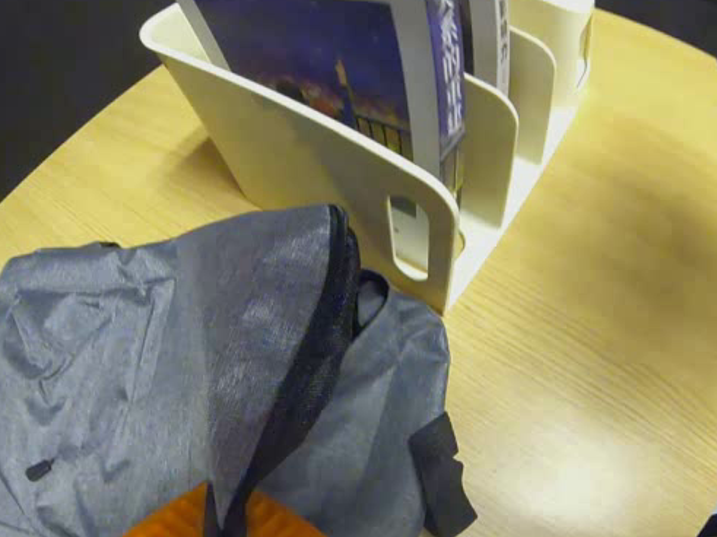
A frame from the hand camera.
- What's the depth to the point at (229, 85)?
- Roughly 0.235m.
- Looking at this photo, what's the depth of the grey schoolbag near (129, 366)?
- The grey schoolbag near (129, 366) sits about 0.285m away.
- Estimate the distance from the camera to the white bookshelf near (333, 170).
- I'd estimate 0.247m.
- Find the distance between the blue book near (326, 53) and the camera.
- Around 0.215m.
